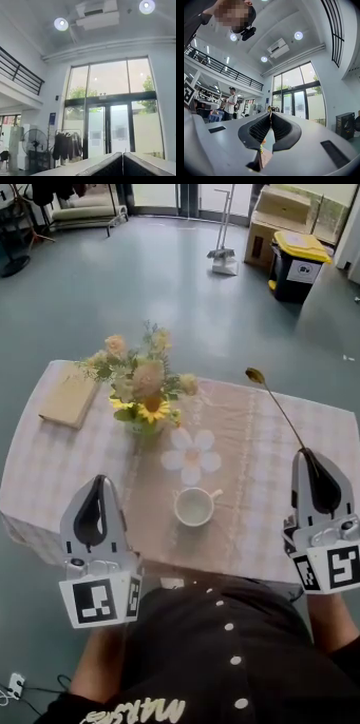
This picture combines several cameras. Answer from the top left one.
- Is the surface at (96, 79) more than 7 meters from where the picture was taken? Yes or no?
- No
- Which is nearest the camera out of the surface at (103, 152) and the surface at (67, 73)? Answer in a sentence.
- Of the surface at (103, 152) and the surface at (67, 73), the camera is closer to the surface at (103, 152).
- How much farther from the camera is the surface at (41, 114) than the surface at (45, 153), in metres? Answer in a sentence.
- The camera's distance to the surface at (41, 114) is greater than its distance to the surface at (45, 153) by 0.96 meters.
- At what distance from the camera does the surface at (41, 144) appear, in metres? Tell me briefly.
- The depth of the surface at (41, 144) is 3.19 meters.
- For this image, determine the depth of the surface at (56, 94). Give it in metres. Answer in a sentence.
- Measured from the camera, the surface at (56, 94) is 4.10 meters away.
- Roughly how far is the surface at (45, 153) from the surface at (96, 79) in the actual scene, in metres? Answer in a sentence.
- The distance of the surface at (45, 153) from the surface at (96, 79) is about 3.20 meters.
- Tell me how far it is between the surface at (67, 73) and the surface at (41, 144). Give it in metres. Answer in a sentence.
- The surface at (41, 144) lies at a distance from the surface at (67, 73) of about 2.85 meters.
